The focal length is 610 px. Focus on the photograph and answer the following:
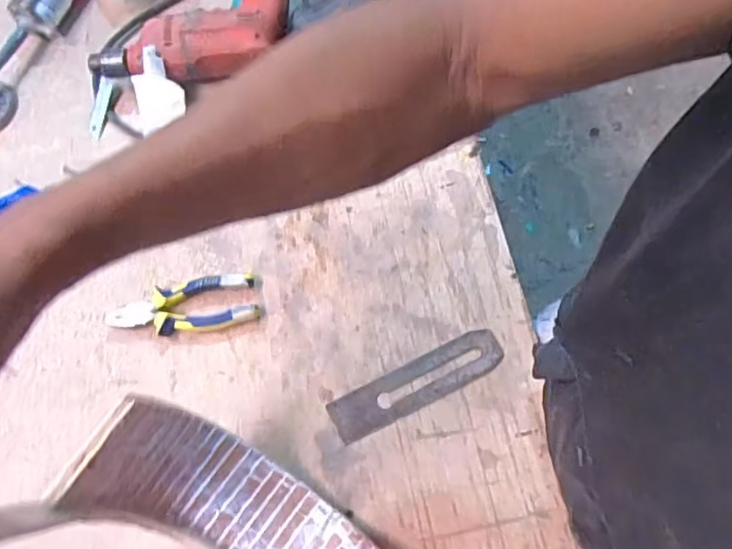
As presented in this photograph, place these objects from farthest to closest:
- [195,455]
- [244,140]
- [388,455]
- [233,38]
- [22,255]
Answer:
1. [233,38]
2. [388,455]
3. [195,455]
4. [244,140]
5. [22,255]

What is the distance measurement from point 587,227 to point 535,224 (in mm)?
125

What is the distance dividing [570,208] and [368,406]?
104.2 centimetres

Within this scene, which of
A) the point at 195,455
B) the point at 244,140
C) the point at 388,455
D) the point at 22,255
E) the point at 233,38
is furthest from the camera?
the point at 233,38

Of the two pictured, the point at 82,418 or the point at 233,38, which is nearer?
the point at 82,418

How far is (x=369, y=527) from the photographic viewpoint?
0.574 meters

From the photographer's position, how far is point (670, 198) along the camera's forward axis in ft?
0.976

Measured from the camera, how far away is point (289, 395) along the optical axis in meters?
0.610

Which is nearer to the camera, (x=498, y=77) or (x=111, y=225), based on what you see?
(x=111, y=225)

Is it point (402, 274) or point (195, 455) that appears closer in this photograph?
point (195, 455)

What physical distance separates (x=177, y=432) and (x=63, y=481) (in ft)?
0.333

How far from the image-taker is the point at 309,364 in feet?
2.040

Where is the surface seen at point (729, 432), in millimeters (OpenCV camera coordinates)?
(170, 74, 285)

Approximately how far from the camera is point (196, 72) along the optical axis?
2.219 feet

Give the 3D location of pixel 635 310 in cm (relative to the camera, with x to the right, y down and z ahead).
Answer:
(15.5, 2.1, 35.0)

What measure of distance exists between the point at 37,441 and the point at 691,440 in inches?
22.72

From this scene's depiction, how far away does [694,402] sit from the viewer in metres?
0.308

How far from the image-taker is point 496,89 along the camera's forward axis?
0.319m

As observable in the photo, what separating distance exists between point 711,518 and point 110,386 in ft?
1.747

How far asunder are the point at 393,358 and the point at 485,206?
0.625 feet

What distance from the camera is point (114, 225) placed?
0.903 ft

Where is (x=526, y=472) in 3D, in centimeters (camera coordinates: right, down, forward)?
(15.2, 18.8, 57.8)

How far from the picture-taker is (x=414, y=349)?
620 mm
